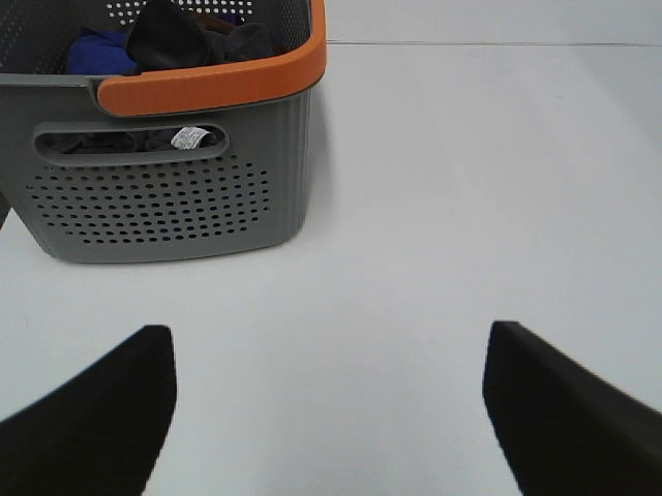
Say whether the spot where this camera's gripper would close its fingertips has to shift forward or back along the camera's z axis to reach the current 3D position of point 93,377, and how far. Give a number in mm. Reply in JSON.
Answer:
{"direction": "back", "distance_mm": 30}

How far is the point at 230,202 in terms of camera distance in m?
0.396

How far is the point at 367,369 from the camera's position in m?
0.390

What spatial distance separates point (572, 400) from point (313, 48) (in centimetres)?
28.0

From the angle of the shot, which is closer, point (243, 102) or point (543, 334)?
point (243, 102)

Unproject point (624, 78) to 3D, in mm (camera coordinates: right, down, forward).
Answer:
(390, -195, 681)

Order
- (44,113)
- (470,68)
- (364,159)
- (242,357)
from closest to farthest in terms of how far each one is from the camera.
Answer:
(44,113) → (242,357) → (364,159) → (470,68)

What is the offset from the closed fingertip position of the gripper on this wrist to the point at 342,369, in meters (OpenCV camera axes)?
(0.011, 0.078, 0.268)

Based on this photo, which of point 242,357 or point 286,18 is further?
point 286,18

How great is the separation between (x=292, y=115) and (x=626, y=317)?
32.4 centimetres

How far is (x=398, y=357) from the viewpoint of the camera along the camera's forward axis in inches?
15.66

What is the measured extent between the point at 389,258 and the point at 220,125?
0.204 metres

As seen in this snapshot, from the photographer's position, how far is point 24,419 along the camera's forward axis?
7.8 centimetres

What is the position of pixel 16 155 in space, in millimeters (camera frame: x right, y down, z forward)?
(-203, -46, 335)

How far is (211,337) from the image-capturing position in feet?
1.322

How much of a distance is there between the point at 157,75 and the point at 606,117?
54.2 centimetres

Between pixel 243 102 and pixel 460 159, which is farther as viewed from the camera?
pixel 460 159

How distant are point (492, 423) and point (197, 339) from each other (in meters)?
0.319

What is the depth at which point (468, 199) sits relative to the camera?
1.692ft

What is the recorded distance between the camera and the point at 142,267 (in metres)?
0.444

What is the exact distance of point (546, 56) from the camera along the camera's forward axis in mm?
711

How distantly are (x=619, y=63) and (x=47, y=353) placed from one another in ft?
2.481

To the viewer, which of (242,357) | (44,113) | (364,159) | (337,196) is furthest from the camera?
(364,159)

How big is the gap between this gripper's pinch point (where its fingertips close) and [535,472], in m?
0.048

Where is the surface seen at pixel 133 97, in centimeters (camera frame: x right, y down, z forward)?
(-11.3, -7.4, 29.8)

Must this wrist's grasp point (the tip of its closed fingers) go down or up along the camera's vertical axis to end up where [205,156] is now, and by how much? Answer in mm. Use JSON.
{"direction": "up", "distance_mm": 79}

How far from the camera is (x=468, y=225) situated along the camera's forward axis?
0.492 meters
